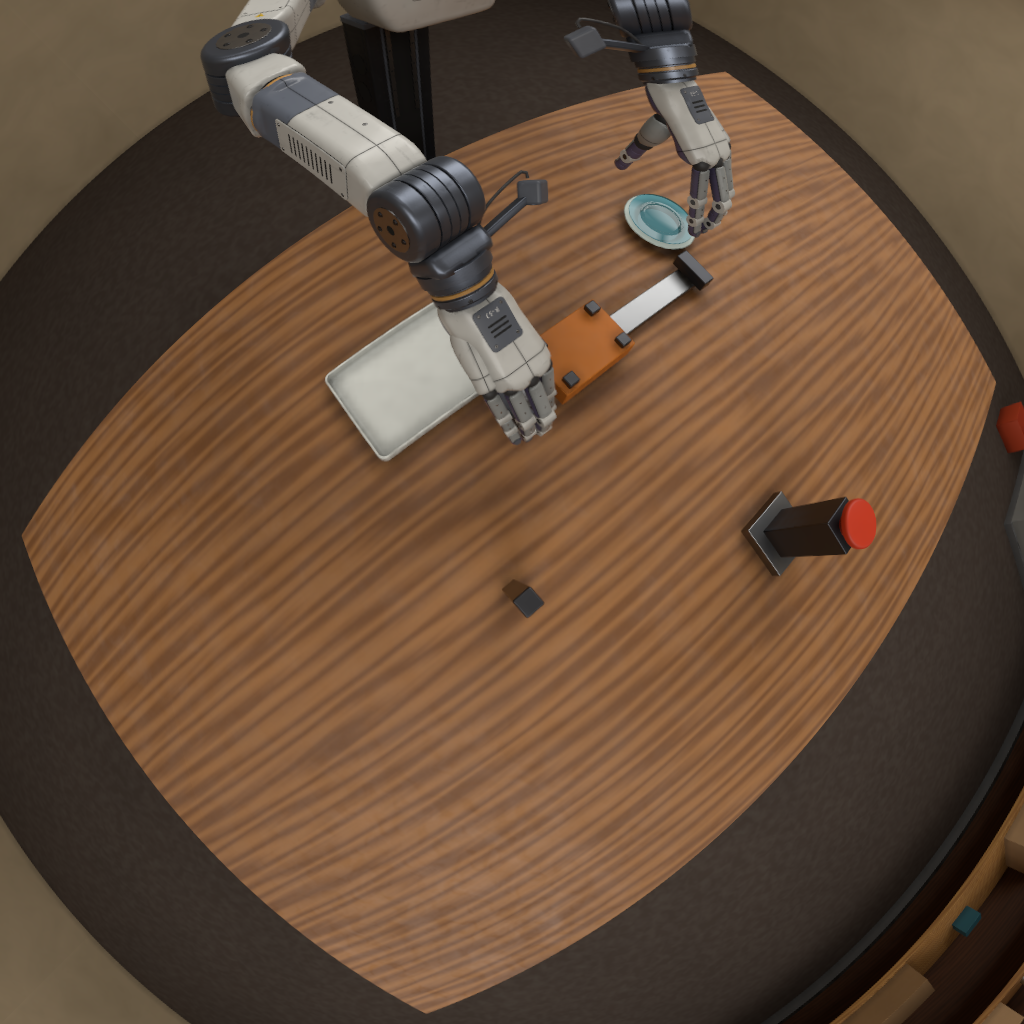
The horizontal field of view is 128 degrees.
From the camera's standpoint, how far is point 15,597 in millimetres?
1132

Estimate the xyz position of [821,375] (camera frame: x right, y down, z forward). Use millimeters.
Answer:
(508, -224, 608)

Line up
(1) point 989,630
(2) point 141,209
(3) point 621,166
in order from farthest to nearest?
(1) point 989,630 > (2) point 141,209 > (3) point 621,166

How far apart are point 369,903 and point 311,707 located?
32.5 centimetres

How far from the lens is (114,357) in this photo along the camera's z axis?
1.287 m

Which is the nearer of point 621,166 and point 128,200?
point 621,166

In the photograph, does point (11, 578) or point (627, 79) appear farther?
point (627, 79)

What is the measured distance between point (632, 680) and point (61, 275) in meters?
2.959

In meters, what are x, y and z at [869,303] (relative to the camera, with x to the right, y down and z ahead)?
(0.709, -0.413, 0.644)

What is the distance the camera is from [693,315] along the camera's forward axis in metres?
0.595

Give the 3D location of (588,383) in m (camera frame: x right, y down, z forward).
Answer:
(0.094, -0.158, 0.543)

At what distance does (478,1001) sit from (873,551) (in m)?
2.185

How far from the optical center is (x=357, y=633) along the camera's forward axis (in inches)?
20.16

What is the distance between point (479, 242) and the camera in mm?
318

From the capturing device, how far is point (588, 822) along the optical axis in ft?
1.661

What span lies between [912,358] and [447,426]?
926mm

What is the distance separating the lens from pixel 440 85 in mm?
1549

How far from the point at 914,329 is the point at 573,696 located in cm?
100.9

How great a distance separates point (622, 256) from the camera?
1.959 ft

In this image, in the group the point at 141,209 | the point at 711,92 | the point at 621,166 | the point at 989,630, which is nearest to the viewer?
the point at 621,166

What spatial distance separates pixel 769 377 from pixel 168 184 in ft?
8.694

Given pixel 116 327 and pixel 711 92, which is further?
pixel 116 327

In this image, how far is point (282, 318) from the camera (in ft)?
1.791
